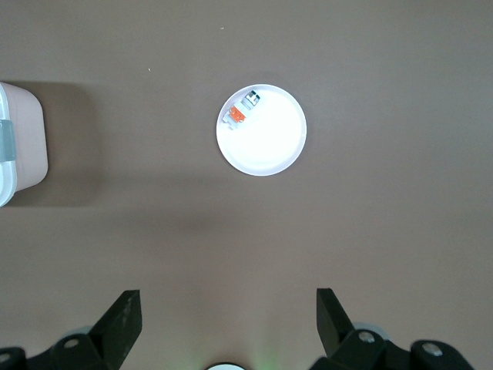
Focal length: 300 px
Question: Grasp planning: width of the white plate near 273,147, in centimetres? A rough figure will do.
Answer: It's about 18 centimetres across.

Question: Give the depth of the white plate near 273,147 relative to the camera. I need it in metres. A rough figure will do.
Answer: The depth is 0.62 metres.

